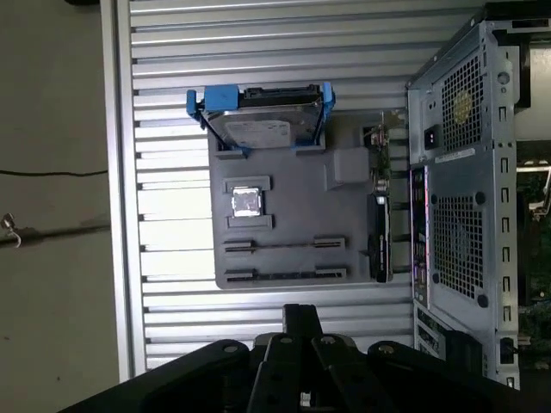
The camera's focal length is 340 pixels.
If you stretched a string from the grey fixture at pixel (283,215) straight to the ram at pixel (283,276), how long would it be (cm)? Reply in plain English.
That's roughly 7.5 cm.
Depth ordering question: point (253,95) in front of the ram at pixel (283,276) relative to the camera?
yep
what depth is the grey fixture at pixel (283,215) at
(in cm) Reply in plain English.
41.7 cm, roughly.
I want to know how far point (459,268) is from the camera. (in cm) Reply in plain English.
The depth is 30.4 cm.
Which is nearest the camera out of point (95,172) and point (268,386)? Reply in plain English.
It's point (268,386).
